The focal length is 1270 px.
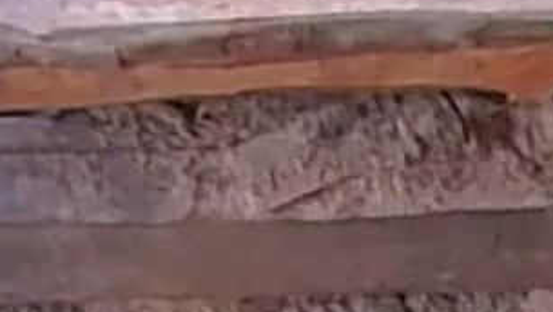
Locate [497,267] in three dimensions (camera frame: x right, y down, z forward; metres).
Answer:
(0.248, 0.126, 1.406)

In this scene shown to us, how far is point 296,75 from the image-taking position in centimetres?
126.3

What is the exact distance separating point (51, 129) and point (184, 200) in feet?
0.566

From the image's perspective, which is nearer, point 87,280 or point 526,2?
point 526,2

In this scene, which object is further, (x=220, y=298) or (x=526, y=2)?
(x=220, y=298)

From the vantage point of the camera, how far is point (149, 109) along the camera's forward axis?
140.3 cm

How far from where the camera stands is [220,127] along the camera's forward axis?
1389mm

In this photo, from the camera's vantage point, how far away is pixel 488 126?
53.46 inches

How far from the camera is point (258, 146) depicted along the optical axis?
1363 mm

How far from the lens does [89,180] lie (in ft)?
4.549

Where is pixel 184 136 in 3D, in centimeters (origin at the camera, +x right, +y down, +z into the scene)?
(-9.9, -2.1, 138.8)

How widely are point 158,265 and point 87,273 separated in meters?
0.079

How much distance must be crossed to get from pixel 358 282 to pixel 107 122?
1.080ft

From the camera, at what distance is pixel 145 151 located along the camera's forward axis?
139.0 cm

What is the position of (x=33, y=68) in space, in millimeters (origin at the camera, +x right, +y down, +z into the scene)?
(-239, -87, 1282)

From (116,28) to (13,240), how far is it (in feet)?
0.879

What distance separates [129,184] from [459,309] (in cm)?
42.1

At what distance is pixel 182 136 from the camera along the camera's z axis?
4.557ft

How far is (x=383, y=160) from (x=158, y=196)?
0.243 metres

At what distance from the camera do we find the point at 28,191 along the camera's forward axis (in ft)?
4.542
